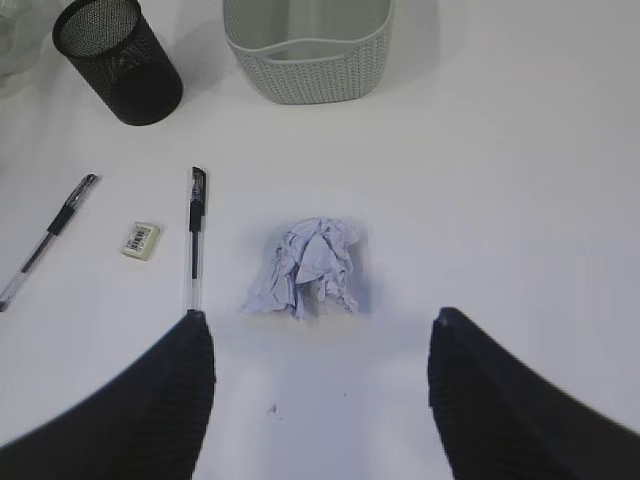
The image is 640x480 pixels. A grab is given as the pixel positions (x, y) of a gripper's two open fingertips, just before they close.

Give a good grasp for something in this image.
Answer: [[264, 267], [360, 273]]

